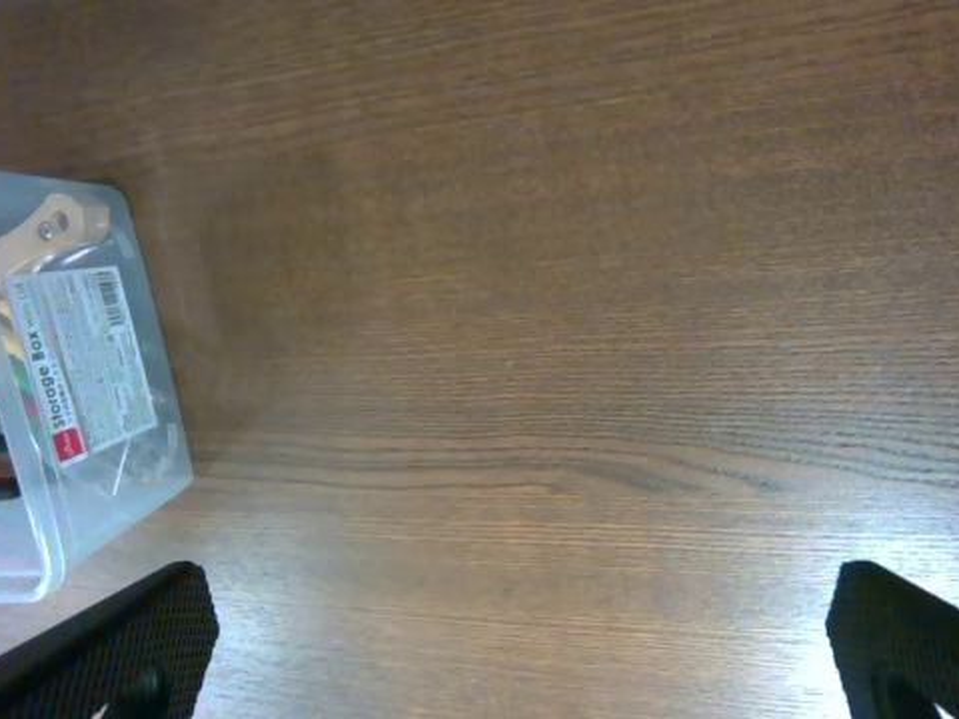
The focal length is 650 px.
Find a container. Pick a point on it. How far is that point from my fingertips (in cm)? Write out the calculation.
Where the fingertips would meet: at (512, 595), depth ≈ 9.5 cm
Container: at (32, 290), depth ≈ 26.4 cm
Forward = object depth - fingertip depth = 26.4 - 9.5 = 16.9 cm
Right of the fingertips ≈ -19.7 cm
Down from the fingertips ≈ -6.2 cm
Straight-line distance = sqrt(forward^2 + right^2 + down^2) = sqrt(16.9^2 + (-19.7)^2 + (-6.2)^2) = 26.7 cm
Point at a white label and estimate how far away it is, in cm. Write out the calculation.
Location: (72, 322)
Edges: (59, 272), (106, 445)
Apparent size = sqrt((106 - 59)^2 + (445 - 272)^2) = 179 px
Real size ≈ 7.9 cm
Depth = focal length * real size / apparent size = 650 * 7.9 / 179 = 28.7 cm
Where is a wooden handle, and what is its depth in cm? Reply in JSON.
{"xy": [68, 222], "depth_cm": 28.9}
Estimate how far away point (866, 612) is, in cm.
8.5
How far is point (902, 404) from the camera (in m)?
0.264
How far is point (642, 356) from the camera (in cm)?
28.6
